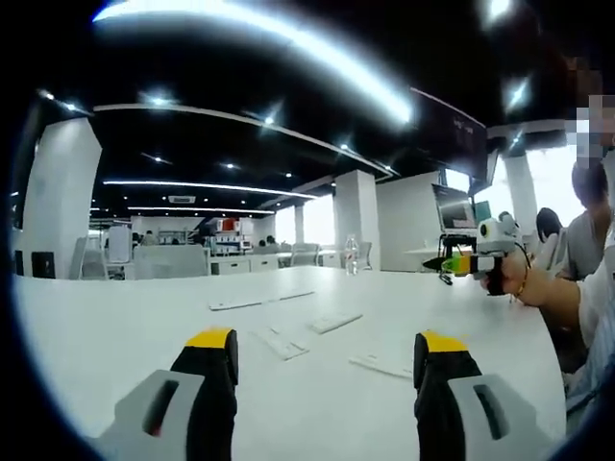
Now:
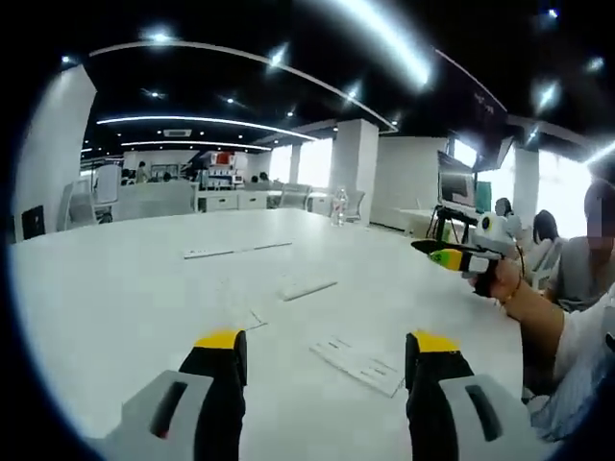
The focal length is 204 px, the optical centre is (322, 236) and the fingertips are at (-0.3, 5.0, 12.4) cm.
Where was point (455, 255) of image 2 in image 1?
[464, 260]
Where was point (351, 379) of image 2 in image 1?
[396, 378]
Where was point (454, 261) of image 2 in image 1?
[463, 266]
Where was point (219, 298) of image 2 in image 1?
[257, 337]
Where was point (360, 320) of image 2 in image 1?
[391, 336]
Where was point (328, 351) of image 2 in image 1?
[368, 361]
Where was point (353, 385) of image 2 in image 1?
[398, 383]
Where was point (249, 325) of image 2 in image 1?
[292, 353]
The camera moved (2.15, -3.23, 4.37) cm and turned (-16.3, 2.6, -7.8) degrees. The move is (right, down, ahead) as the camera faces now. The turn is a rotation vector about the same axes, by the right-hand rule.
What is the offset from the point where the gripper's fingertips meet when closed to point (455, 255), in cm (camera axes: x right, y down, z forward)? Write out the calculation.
Match in image 1: (464, 260)
Lens distortion: too large to triangulate
Depth ≈ 23.0 cm
Right of the camera ≈ 18.0 cm
Down from the camera ≈ 2.6 cm
Offset = (right, down, depth) − fingertips = (18.0, 2.6, 23.0) − (-0.3, 5.0, 12.4) = (18.3, -2.4, 10.6) cm
Would closing now pinch that exact spot? no
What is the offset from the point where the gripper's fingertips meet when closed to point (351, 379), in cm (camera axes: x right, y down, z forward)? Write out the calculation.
Match in image 1: (396, 378)
Lens distortion: too large to triangulate
Depth ≈ 15.5 cm
Right of the camera ≈ 2.7 cm
Down from the camera ≈ 13.4 cm
Offset = (right, down, depth) − fingertips = (2.7, 13.4, 15.5) − (-0.3, 5.0, 12.4) = (3.0, 8.4, 3.1) cm
Would closing now pinch that exact spot? no
